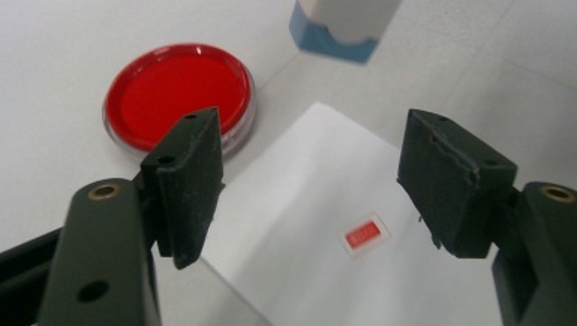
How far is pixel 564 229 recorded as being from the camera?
0.196 ft

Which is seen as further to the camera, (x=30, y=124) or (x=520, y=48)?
(x=520, y=48)

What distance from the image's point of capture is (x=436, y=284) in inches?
5.31

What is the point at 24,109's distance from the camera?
18.7 centimetres

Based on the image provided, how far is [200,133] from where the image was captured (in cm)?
9.1

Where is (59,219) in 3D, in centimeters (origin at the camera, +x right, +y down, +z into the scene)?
(-10.7, 2.6, 15.2)

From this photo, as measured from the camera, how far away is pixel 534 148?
0.170m

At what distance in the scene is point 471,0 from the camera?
24.1 cm

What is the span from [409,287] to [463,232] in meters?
0.065

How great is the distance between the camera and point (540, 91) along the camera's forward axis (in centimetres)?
19.2

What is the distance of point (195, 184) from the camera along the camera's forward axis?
0.084 meters

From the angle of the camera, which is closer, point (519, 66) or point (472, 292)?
point (472, 292)

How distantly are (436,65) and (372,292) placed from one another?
14.8 cm

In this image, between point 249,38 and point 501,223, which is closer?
point 501,223

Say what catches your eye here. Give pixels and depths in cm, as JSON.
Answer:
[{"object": "white paper sheet", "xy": [310, 231], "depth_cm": 14.8}]

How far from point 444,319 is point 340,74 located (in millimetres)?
141

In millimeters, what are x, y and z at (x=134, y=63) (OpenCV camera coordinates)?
(-87, -56, 182)

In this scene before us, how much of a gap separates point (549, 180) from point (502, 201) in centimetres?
11.7
